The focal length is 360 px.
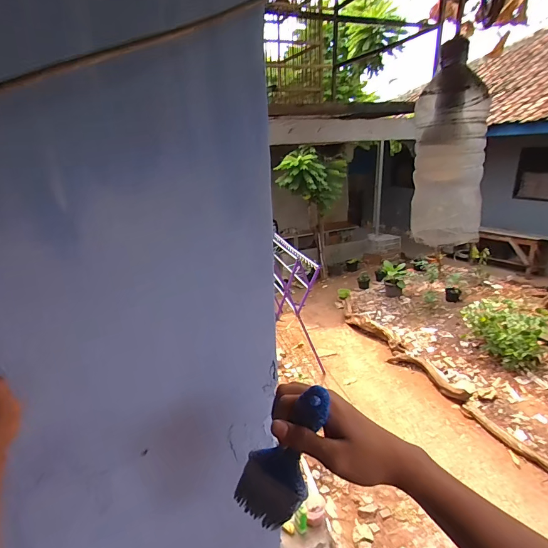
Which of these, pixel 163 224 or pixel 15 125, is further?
pixel 163 224

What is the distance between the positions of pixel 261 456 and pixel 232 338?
15.5 centimetres

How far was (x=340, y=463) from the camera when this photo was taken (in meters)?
0.324

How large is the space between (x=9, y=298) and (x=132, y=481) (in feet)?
0.986

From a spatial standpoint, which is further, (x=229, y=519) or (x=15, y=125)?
(x=229, y=519)

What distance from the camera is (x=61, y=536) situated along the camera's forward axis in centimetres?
47.8

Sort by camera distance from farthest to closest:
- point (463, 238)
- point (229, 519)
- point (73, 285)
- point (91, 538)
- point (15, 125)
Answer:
1. point (229, 519)
2. point (91, 538)
3. point (463, 238)
4. point (73, 285)
5. point (15, 125)

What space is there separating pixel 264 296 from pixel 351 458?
0.743ft

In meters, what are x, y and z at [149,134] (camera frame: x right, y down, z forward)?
(-0.131, -0.147, 0.381)

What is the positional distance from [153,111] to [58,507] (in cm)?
49.7

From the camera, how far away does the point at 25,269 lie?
0.377 meters

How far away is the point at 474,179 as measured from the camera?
44.0cm

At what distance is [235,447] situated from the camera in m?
0.548

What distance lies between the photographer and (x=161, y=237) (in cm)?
43.3

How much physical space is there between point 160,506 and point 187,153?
49.8 cm

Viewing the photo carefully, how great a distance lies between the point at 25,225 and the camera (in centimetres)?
36.5

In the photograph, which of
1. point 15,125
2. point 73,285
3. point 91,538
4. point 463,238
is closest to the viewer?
point 15,125

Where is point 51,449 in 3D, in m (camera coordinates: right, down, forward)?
(-0.265, 0.210, 0.432)

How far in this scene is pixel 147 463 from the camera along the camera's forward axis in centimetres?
49.9

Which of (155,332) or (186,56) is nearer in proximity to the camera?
(186,56)

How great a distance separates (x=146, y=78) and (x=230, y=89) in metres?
0.085

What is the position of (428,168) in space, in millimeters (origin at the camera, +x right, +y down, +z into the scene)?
(197, -135, 462)

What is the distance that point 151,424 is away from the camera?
48.0 cm
